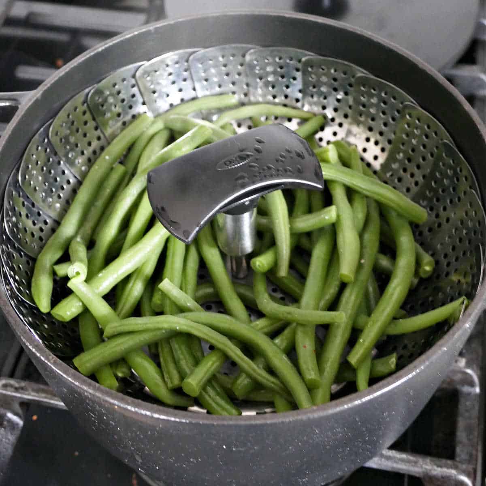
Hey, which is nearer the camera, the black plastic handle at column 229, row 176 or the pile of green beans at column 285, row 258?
Closer: the black plastic handle

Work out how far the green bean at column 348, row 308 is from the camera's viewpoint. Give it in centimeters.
Roughly 44.4 cm from the viewpoint.

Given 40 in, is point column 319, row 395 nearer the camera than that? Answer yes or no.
yes

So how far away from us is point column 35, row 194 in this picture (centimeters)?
Somewhere near 47.1 cm.

